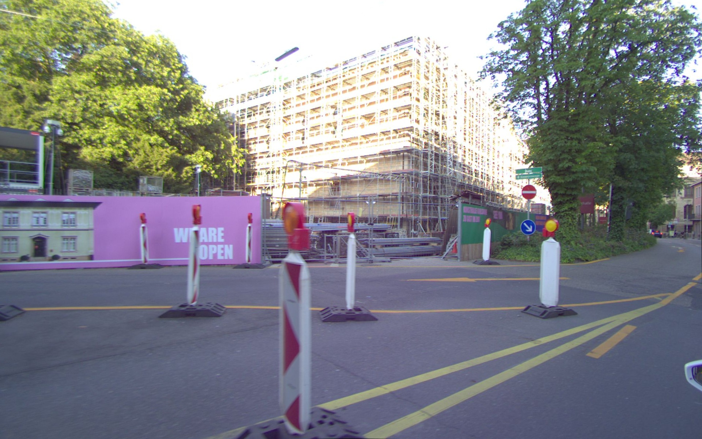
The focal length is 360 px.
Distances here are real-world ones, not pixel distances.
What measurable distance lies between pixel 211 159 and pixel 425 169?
24990 millimetres

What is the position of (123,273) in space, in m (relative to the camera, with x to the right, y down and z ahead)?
(-5.44, 1.16, 8.49)

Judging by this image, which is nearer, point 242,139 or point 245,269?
point 245,269

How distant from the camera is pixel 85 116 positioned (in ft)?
96.5

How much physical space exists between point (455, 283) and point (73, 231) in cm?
1042

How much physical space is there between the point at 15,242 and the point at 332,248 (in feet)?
28.6

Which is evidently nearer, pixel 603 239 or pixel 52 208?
pixel 52 208

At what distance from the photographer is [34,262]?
985 cm

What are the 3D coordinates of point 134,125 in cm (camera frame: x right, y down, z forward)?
(-1991, -840, 3268)

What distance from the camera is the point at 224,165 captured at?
42.6 metres

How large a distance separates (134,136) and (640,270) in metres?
35.5

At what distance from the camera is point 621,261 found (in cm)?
1356

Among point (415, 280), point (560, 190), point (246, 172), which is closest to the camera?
point (415, 280)

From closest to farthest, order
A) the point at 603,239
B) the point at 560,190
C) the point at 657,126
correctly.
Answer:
the point at 560,190 → the point at 603,239 → the point at 657,126

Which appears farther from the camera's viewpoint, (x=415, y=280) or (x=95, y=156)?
(x=95, y=156)

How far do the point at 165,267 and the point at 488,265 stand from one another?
9.53 m

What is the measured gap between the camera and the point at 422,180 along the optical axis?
126ft

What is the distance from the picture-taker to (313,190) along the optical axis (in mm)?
43526

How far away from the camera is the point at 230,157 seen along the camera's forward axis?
142ft

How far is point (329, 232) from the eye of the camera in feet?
44.0

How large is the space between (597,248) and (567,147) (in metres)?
4.99

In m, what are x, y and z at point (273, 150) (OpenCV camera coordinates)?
(-10.55, -9.03, 47.37)

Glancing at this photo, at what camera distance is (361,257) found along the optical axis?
1193cm
